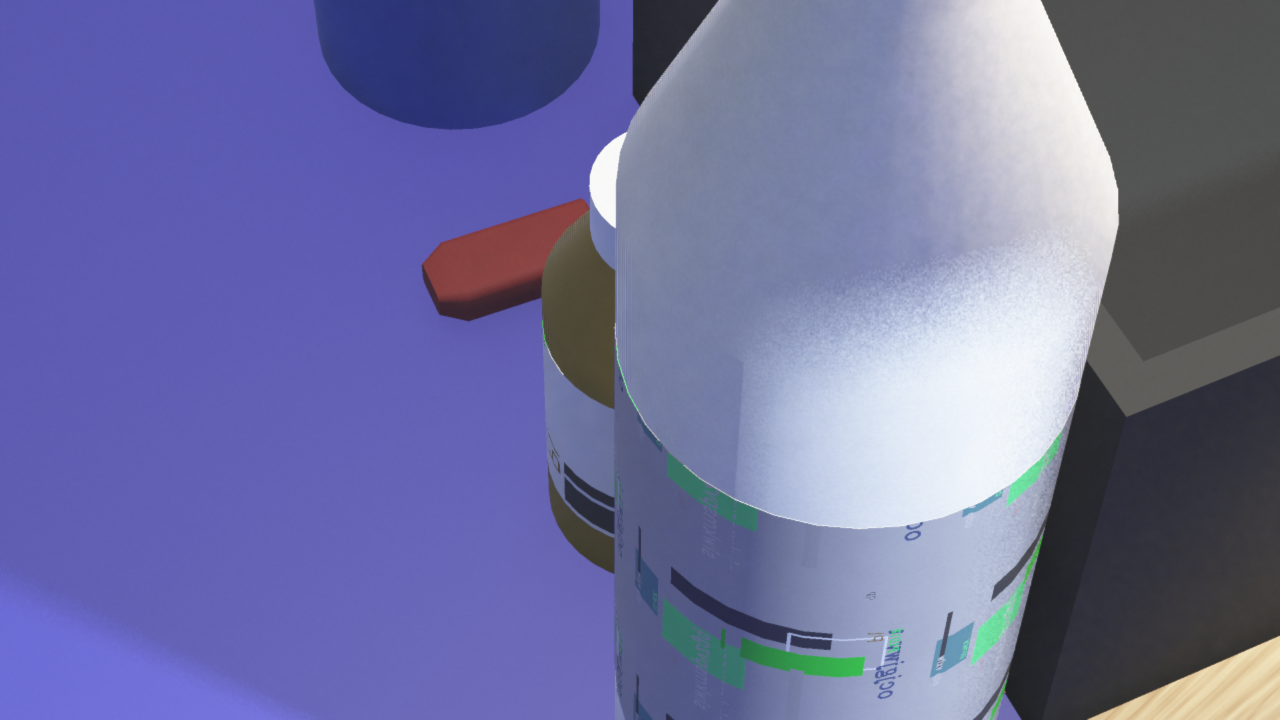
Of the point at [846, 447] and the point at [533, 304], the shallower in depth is the point at [846, 447].
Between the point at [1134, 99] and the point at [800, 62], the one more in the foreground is the point at [800, 62].
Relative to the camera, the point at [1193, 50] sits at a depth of 66 centimetres.
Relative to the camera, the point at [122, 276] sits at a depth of 62 centimetres.
